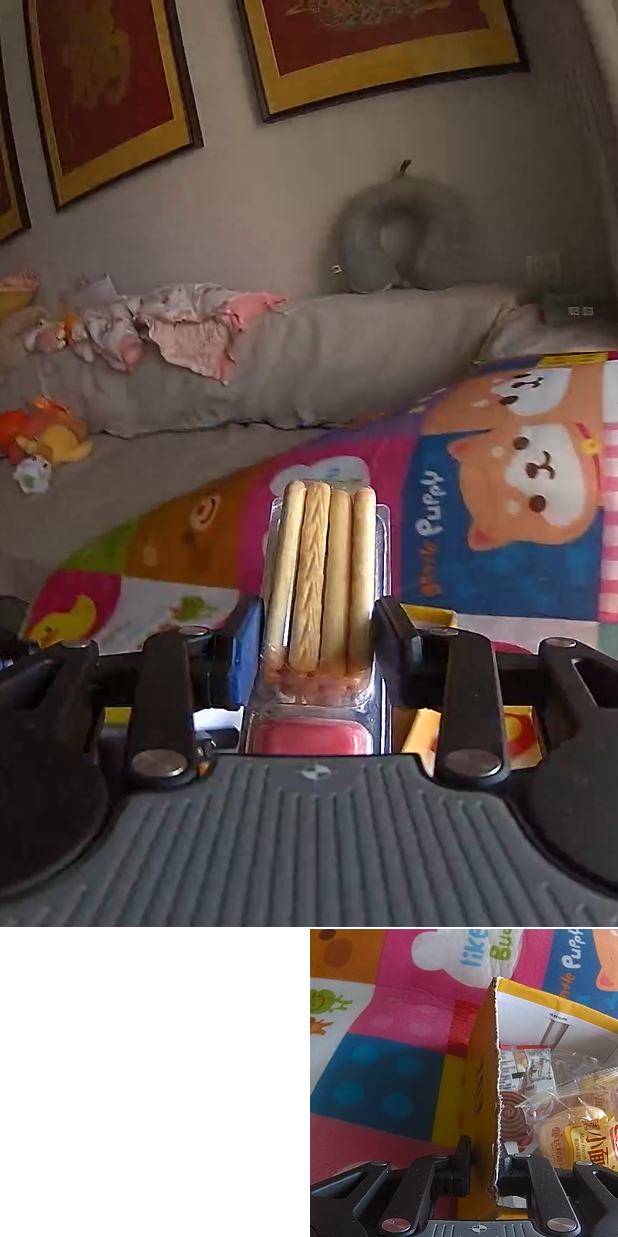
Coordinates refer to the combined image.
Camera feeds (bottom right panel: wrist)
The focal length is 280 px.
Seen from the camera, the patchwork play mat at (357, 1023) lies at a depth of 27 centimetres.
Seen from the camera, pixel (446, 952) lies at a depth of 30 centimetres.
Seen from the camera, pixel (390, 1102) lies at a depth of 21 centimetres.
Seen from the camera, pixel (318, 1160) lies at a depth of 16 centimetres.
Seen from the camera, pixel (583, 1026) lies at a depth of 25 centimetres.
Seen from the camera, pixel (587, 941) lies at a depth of 31 centimetres.
